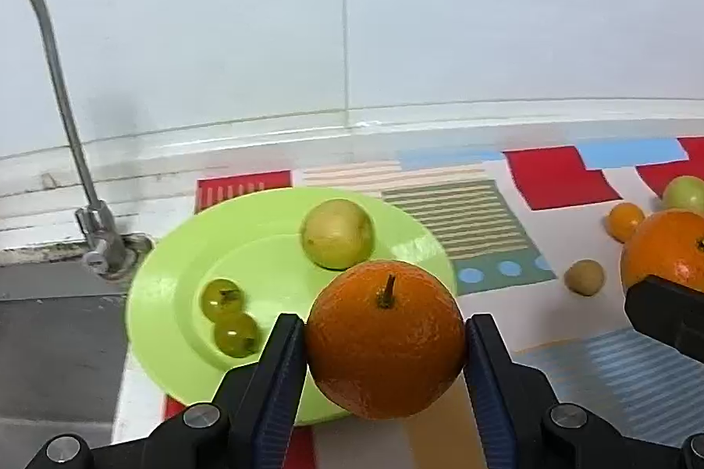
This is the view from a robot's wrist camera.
Left/right direction to push the green apple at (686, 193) to the green plate at (243, 239): left.
In distance from the camera, the green apple compared with the small orange fruit at (387, 348) is farther.
Compared with the small orange fruit at (387, 348), the green plate at (243, 239) is, in distance from the camera, farther.
The green plate at (243, 239) sits, compared with the small orange fruit at (387, 348), to the left in the photo.
Sliding the green apple over to the small orange fruit at (387, 348) would move it in the image in this vertical direction: down.
